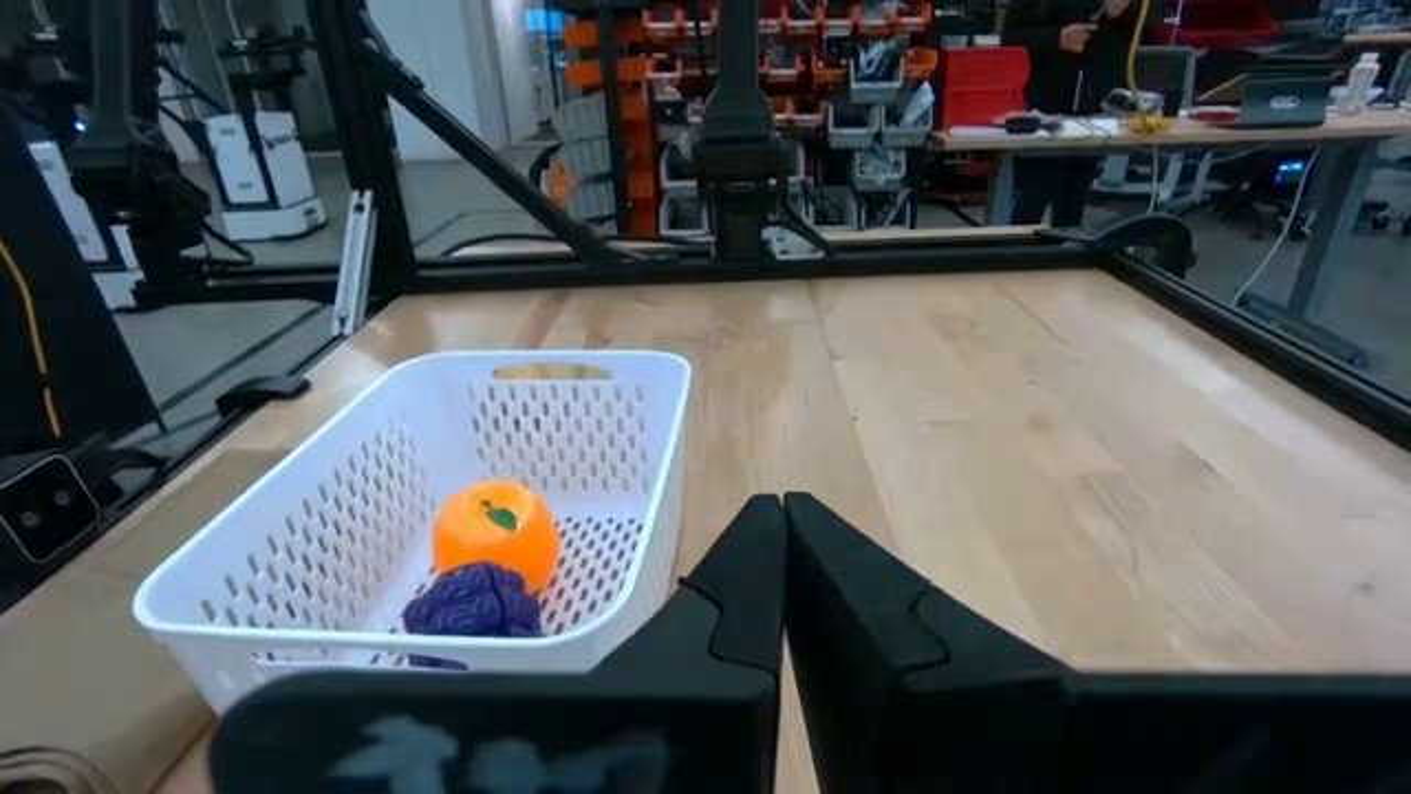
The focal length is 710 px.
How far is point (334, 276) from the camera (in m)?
0.734
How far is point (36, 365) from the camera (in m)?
1.792
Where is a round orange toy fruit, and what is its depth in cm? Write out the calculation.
Position in the image: (492, 528)
Edges: (435, 518), (558, 544)
Size in pixels = sqrt((558 - 435)**2 + (544 - 518)**2) = 126 px
Real size ~ 5.2 cm
Depth = focal length * real size / size in pixels = 710 * 5.2 / 126 = 29.3 cm
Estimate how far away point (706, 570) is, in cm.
7.6
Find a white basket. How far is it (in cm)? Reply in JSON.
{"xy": [272, 603], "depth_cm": 25.2}
